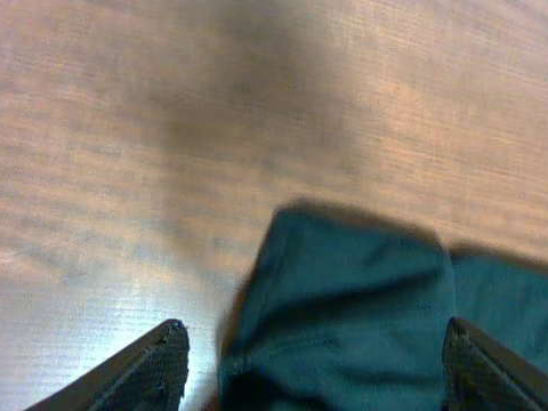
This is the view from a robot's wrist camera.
Prompt: distance from camera to pixel (147, 171)? Reply in plain English.
Response: I'd say 20.1 cm.

Prompt: What is the depth value of pixel (421, 162)? Reply in plain English.
Response: Estimated at 23.1 cm.

Prompt: closer one? pixel (15, 244) / pixel (482, 128)
Reply in plain English.
Response: It's pixel (15, 244).

Prompt: Does pixel (90, 39) appear closer to the camera than pixel (451, 206) in this picture?
Response: yes

Prompt: Compute the norm of the vector from pixel (451, 206) to pixel (90, 39). Reply in plain English.
Response: Straight line: 23.0 cm.

Prompt: How far from the camera would you say pixel (154, 18) is? Reply in plain English.
Response: It's roughly 20.5 cm from the lens.

Prompt: Could you work out the distance between pixel (15, 244) and pixel (154, 18)? Reply in plain English.
Response: Close to 13.4 cm.

